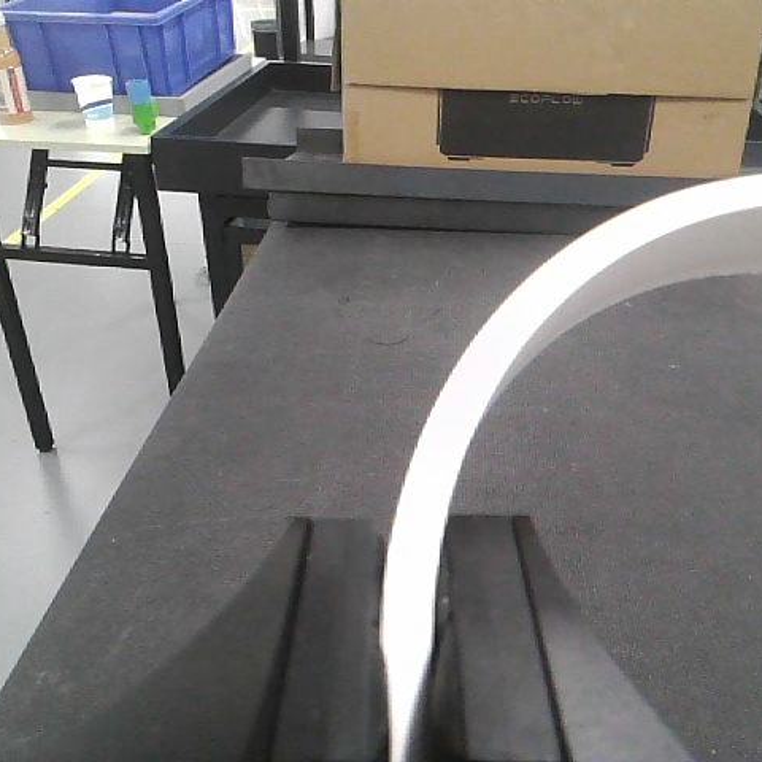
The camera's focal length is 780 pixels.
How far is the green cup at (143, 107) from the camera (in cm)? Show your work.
True size: about 10.4 cm
Opposite edges: (138, 79), (148, 133)
Size in the image = sqrt((148 - 138)^2 + (133 - 79)^2) = 55 px
Depth = focal length * true size / size in the image = 780 * 10.4 / 55 = 147.5 cm
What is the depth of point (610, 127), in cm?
96.7
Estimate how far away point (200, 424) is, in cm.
64.6
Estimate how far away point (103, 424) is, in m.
2.094
